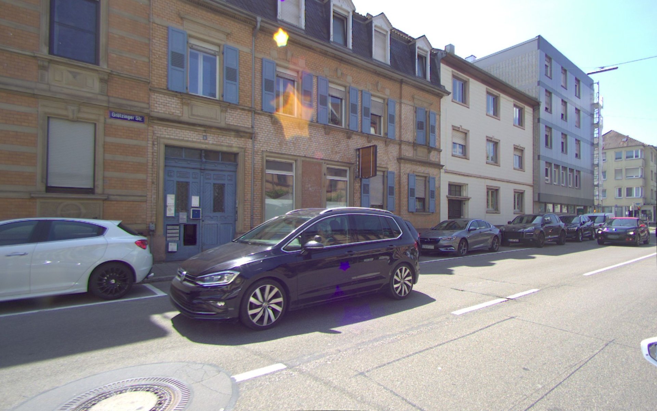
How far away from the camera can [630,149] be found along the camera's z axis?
177 feet

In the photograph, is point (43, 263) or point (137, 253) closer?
point (43, 263)

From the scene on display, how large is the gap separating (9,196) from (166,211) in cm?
346

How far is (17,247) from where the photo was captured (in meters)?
5.24

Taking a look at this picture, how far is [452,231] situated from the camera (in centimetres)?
1269

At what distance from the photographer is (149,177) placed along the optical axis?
9.70 metres

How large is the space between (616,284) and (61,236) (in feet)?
35.4

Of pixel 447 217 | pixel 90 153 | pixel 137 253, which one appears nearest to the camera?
pixel 137 253

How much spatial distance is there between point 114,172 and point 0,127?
2.42 metres

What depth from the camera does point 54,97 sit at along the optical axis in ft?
27.6

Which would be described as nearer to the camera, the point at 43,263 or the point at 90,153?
the point at 43,263

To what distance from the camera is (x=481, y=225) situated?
46.7 ft

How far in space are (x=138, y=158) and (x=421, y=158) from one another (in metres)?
12.8

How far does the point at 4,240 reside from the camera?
5127 millimetres

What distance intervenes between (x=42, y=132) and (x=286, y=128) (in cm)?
707

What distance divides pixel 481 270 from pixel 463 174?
1249 cm

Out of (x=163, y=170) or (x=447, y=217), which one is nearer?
(x=163, y=170)

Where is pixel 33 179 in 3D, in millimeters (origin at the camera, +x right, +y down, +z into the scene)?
(-7224, -664, 8175)

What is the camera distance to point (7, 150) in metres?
7.89

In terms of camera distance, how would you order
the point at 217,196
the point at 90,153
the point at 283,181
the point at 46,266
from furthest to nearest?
the point at 283,181, the point at 217,196, the point at 90,153, the point at 46,266

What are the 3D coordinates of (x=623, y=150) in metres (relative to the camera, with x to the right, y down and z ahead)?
(47.41, -8.88, 54.59)

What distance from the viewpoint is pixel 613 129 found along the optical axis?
60.7 meters

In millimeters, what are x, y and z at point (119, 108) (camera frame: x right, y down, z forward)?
(-5816, -2617, 9257)
